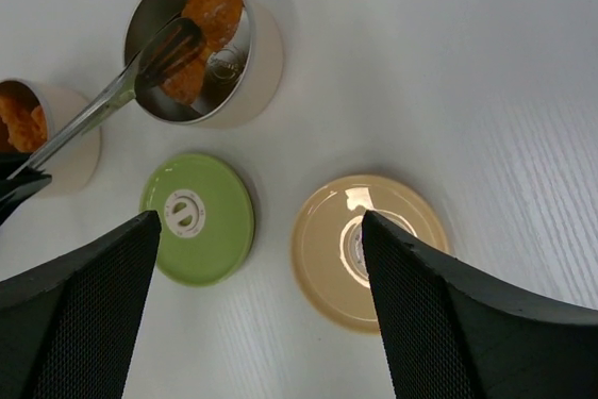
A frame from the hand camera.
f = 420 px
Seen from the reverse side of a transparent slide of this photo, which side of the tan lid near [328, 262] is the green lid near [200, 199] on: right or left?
right
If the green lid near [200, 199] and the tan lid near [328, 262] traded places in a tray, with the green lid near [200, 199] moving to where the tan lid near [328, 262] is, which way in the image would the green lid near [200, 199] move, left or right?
right
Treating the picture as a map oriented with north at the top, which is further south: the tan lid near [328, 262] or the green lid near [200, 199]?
the tan lid
